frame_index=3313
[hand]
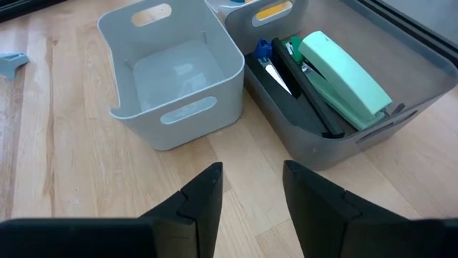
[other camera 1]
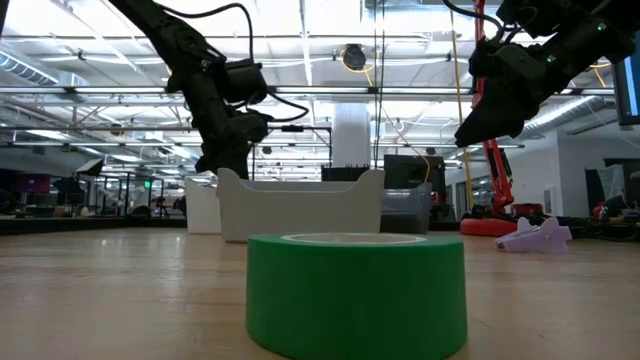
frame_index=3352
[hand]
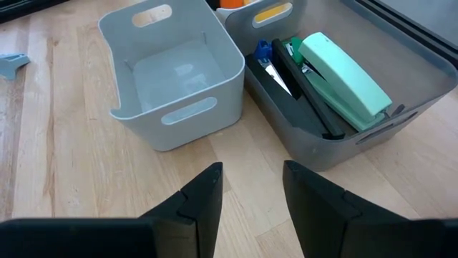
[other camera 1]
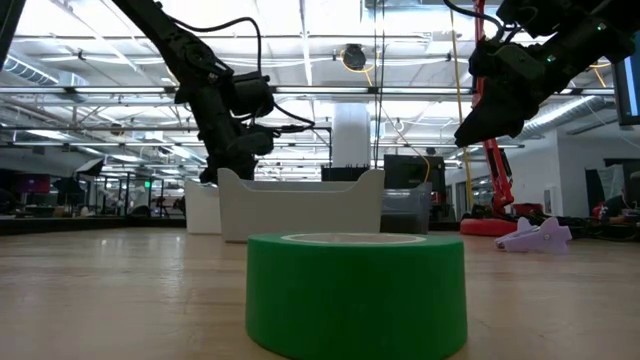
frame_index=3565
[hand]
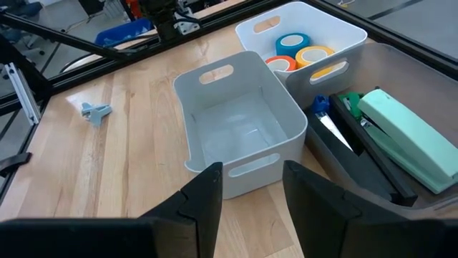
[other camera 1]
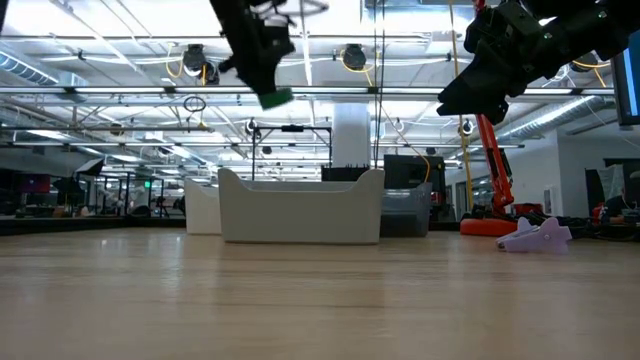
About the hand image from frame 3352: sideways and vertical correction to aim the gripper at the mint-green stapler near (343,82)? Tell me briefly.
Move the gripper 10.7 cm right and 1.9 cm up.
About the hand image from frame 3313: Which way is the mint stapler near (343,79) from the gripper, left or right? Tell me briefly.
Right, that's it.
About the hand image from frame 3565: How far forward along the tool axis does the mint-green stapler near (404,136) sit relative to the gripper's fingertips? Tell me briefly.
Close to 12.6 cm.
